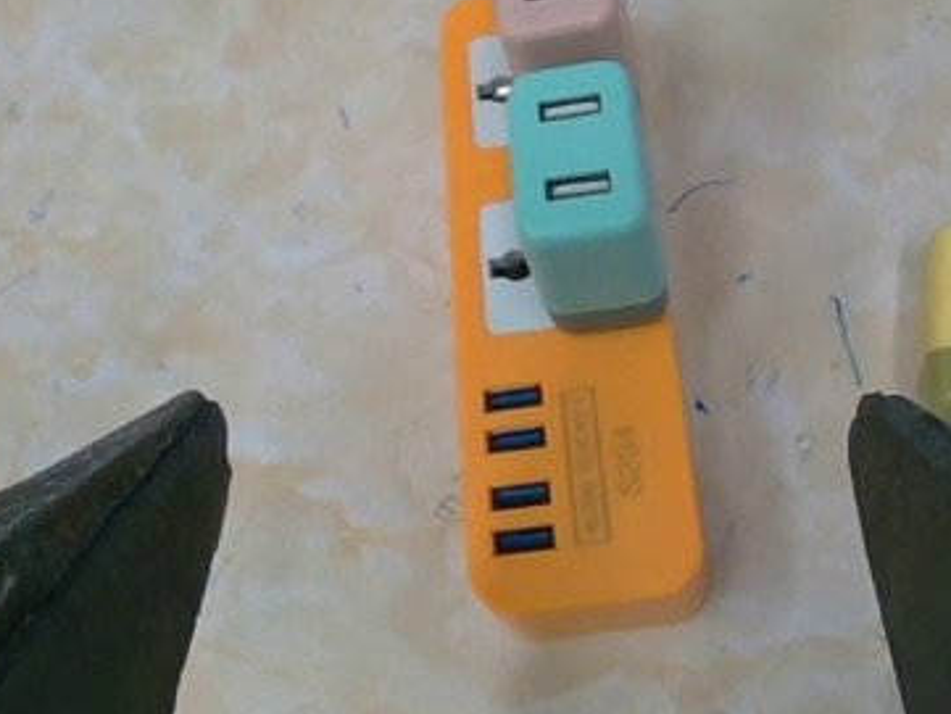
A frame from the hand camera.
est. length of the teal USB plug at pixel (588, 227): 5.6cm
Euclidean the orange power strip at pixel (580, 496)–the teal USB plug at pixel (588, 227): 6.0cm
the teal USB plug at pixel (588, 227) width across: 2.6cm
